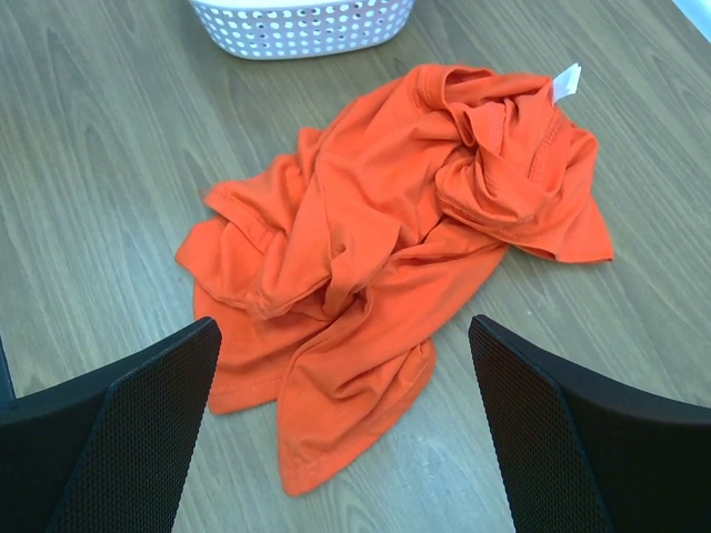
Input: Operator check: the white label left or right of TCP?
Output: right
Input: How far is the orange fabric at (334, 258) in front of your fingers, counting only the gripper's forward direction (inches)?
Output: 4.0
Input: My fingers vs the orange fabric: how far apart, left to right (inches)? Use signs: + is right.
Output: -0.3
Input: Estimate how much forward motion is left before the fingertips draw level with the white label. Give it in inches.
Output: 9.4
